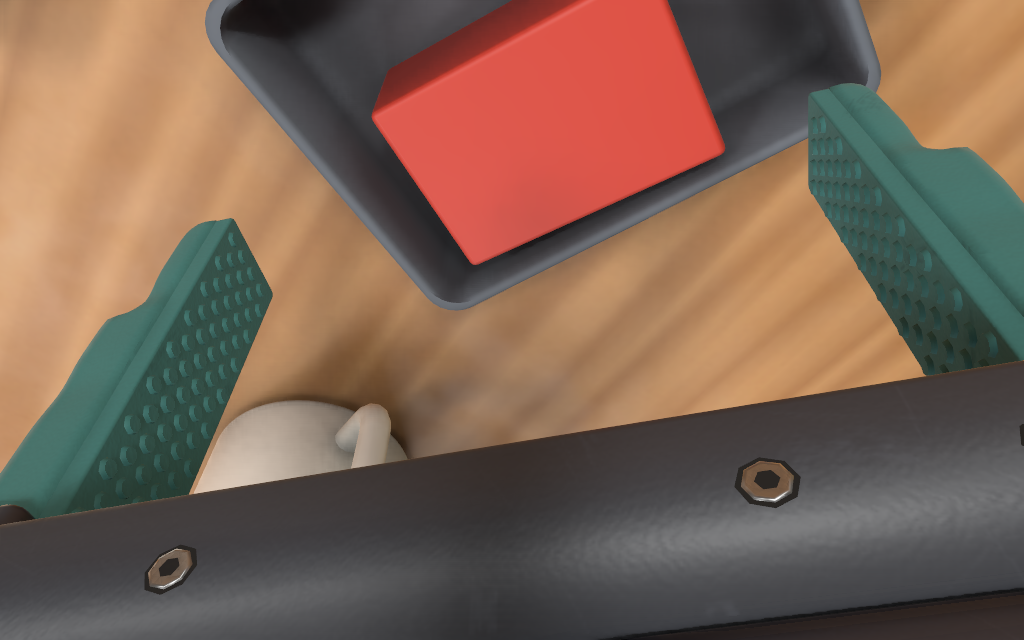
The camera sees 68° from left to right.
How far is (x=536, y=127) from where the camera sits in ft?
0.665

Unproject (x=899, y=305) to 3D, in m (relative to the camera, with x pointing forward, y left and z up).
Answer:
(0.109, -0.055, 0.002)

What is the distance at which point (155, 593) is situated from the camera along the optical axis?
0.212 ft

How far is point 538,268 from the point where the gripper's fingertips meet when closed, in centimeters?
8.0

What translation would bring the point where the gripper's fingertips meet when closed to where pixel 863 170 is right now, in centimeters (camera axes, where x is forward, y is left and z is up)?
(-3.5, -5.2, -0.1)

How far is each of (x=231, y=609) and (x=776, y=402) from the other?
4.8 cm

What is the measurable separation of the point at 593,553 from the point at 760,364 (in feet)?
0.864

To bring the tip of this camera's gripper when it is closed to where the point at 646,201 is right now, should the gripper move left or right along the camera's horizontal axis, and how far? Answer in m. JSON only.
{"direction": "right", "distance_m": 0.038}

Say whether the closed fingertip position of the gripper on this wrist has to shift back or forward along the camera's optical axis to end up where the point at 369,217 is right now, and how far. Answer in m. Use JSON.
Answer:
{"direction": "forward", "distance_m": 0.069}

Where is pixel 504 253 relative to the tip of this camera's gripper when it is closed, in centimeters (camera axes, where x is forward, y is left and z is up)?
(9.4, 0.3, -0.2)

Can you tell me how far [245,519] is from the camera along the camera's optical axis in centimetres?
6.9

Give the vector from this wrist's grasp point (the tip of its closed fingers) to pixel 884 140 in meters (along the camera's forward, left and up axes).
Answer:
(-0.034, -0.056, 0.004)

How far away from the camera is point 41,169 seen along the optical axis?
0.831 ft

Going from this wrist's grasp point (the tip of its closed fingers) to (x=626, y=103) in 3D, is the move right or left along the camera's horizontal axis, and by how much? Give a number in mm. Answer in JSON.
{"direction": "right", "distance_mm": 29}

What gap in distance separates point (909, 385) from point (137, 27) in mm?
234

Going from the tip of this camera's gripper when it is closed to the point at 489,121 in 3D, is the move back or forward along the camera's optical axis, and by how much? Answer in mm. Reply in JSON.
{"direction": "forward", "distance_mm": 51}

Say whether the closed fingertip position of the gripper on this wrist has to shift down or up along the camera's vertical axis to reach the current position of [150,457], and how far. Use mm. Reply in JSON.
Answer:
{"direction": "down", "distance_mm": 44}

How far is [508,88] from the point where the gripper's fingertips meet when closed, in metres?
0.058

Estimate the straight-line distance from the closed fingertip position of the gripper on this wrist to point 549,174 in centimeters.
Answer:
6.3

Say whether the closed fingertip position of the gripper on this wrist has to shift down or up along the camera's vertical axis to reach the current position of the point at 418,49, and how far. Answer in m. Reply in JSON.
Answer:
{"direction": "up", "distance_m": 0.056}
